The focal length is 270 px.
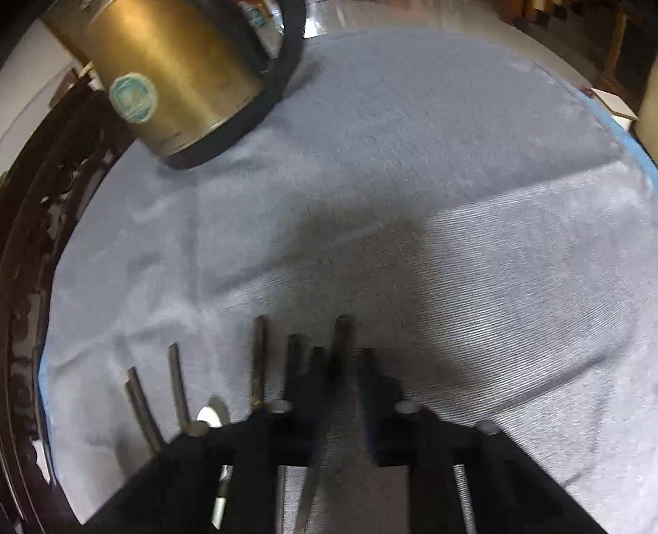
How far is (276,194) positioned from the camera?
0.603 ft

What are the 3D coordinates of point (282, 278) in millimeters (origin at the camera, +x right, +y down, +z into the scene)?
(-28, 7, 159)

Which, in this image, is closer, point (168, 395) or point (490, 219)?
point (490, 219)

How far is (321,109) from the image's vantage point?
0.208m

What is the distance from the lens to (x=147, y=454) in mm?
144

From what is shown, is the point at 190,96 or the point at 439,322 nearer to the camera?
the point at 439,322

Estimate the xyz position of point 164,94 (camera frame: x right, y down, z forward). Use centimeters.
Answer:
(-12.3, -13.1, 14.2)

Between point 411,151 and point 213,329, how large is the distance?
17.8cm

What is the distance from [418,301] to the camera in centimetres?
13.1

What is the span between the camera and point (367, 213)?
0.515 feet

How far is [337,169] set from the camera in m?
0.176

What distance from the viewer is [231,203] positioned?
19.5 centimetres

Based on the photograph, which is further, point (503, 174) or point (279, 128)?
point (279, 128)

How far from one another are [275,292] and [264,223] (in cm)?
5.0

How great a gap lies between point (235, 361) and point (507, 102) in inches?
11.36

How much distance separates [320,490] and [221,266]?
155mm

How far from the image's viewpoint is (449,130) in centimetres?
16.4

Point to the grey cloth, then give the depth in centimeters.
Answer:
(466, 240), 13.4 centimeters
